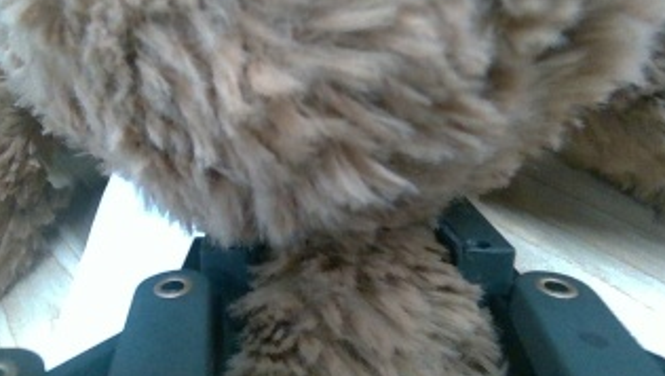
1. distance from camera to pixel (100,351)?
A. 62 millimetres
B. 31 millimetres
A
2. Pixel (454,108) to the plush limb at (357,345), how far?
A. 160 millimetres
B. 37 millimetres
C. 77 millimetres
B
3. What is the depth value of pixel (425,24)?
A. 12 millimetres
B. 36 millimetres
C. 60 millimetres
D. 21 millimetres
C
4. Could you check if pixel (421,91) is closer to the camera than 100 millimetres?
A. No
B. Yes
B
5. Could you work out the distance between pixel (509,282) and pixel (450,53)?
A. 40 millimetres
B. 26 millimetres
C. 17 millimetres
A
6. I'd like the distance from the camera to the plush limb at (357,345).
A. 12 millimetres
B. 22 millimetres
C. 68 millimetres
D. 39 millimetres
C
7. Estimate the distance between the camera and pixel (509,282).
A. 161 millimetres
B. 79 millimetres
B
